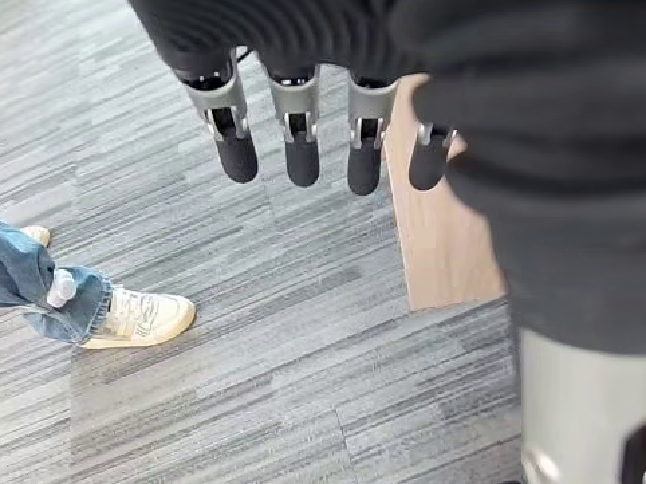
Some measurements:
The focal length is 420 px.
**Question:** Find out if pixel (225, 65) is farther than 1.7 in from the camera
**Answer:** yes

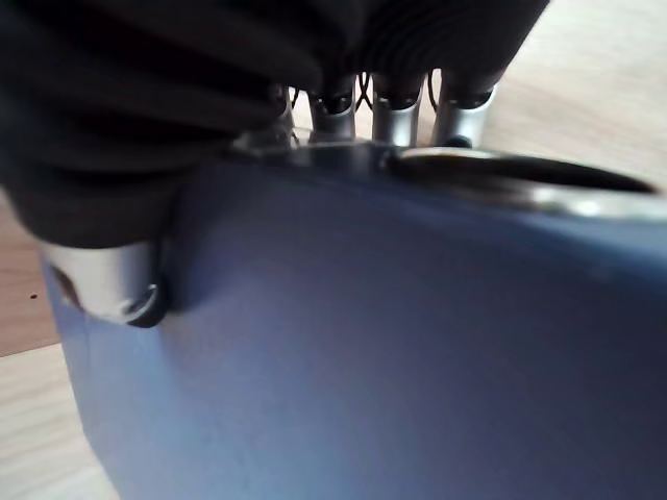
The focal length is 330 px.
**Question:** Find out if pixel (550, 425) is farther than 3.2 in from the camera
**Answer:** no

